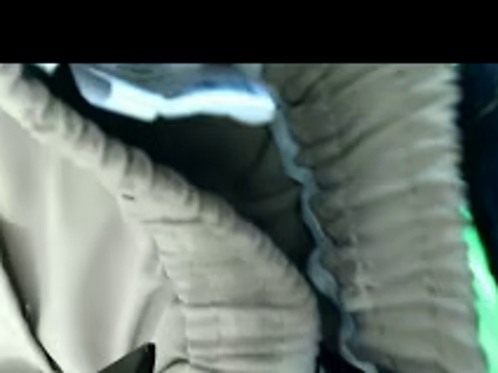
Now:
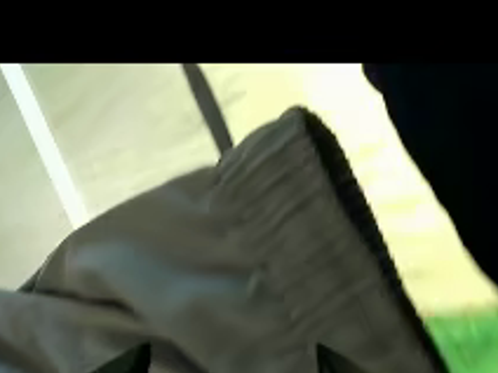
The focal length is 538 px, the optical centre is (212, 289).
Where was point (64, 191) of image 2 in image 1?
out of view
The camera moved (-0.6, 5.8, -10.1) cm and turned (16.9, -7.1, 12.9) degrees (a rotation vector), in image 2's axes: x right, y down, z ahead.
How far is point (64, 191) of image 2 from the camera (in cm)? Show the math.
Match in image 1: out of view, so can't triangulate
Estimated depth: about 33.7 cm
